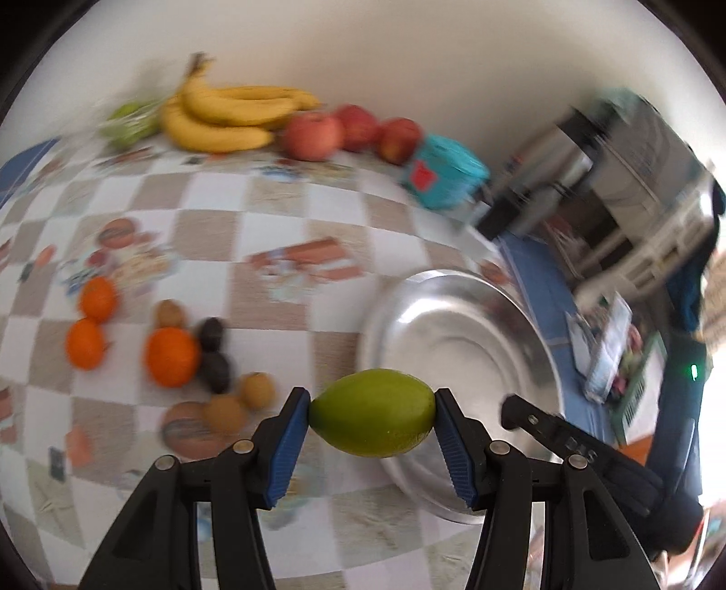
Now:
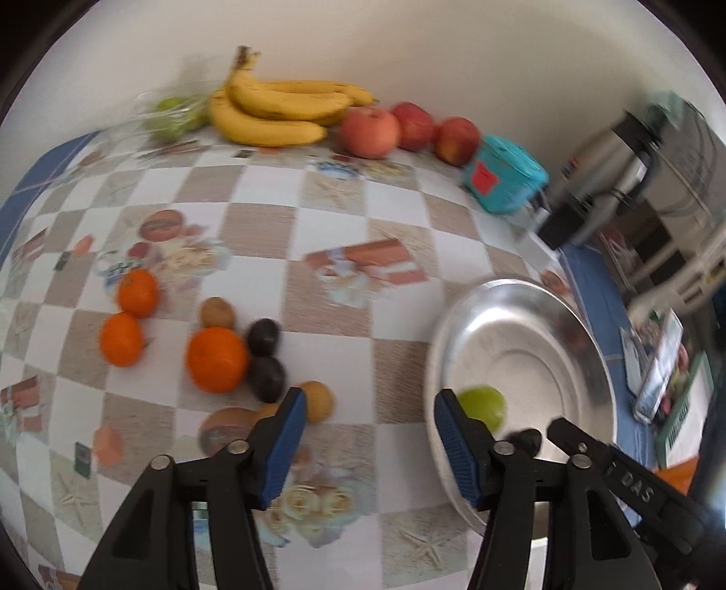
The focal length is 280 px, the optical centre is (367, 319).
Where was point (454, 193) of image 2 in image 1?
[393, 191]
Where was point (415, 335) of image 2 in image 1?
[351, 326]
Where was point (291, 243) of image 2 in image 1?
[236, 245]
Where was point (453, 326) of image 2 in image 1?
[387, 316]
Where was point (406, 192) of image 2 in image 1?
[346, 192]
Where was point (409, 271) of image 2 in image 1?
[345, 267]
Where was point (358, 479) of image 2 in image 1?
[305, 463]
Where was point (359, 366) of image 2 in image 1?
[299, 357]
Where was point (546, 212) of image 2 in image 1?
[486, 206]
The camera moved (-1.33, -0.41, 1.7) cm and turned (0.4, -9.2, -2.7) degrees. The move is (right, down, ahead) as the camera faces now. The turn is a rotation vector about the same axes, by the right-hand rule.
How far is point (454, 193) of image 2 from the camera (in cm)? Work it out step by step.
Same point in image 1: (393, 191)
Lens distortion: too large to triangulate
Depth ≈ 32.6 cm
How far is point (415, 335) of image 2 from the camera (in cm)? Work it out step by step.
Same point in image 1: (351, 326)
Lens distortion: small
Corrected for the turn = (351, 326) rotated by (-0.4, 9.2, 2.7) degrees = (396, 328)
Parallax in x = 396 - 415 = -19 px
Pixels from centre = 396 - 367 = 29 px
Depth = (focal length × move right - pixels from centre × move ahead) / parallax = (280 × (-1.33) - 29 × 1.7) / (-19) = (-372.4 - 49.3) / (-19) = -421.7 / (-19) = 22.2 cm
